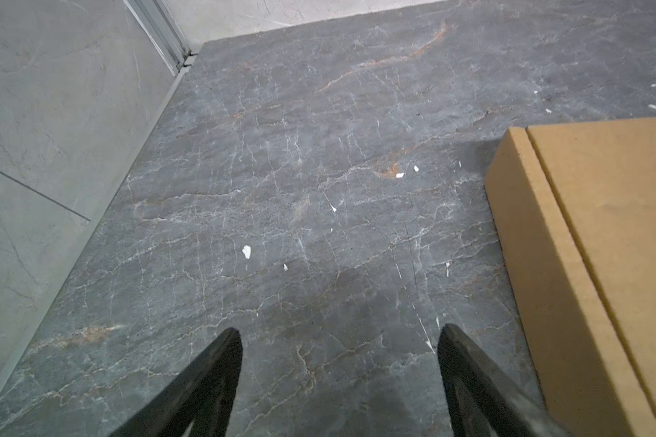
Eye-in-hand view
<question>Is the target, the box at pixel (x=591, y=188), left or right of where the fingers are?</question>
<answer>Right for the box at pixel (x=591, y=188).</answer>
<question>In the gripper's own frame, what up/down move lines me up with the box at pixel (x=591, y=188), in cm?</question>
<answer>You'd move 4.0 cm up.</answer>
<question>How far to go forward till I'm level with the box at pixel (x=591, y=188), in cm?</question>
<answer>About 4.8 cm.</answer>
